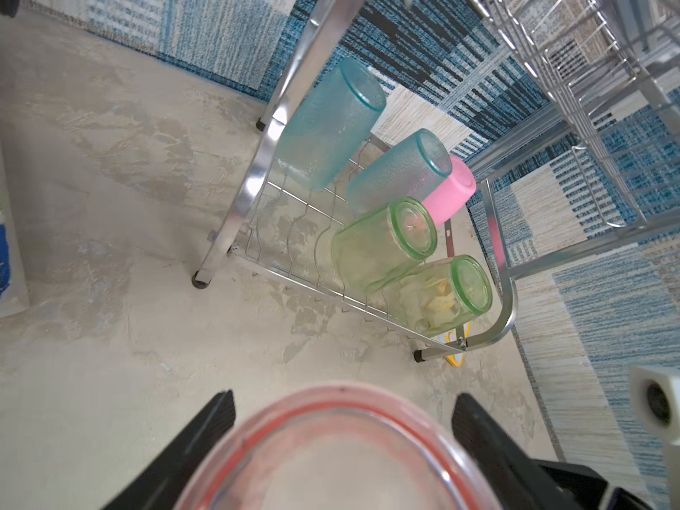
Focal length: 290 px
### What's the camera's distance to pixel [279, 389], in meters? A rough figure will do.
About 0.29 meters.

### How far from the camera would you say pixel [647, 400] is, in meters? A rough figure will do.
About 0.16 meters.

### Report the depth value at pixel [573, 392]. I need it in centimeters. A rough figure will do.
Estimated at 58 centimeters.

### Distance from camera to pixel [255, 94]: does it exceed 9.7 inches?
yes

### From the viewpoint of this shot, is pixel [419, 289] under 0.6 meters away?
yes

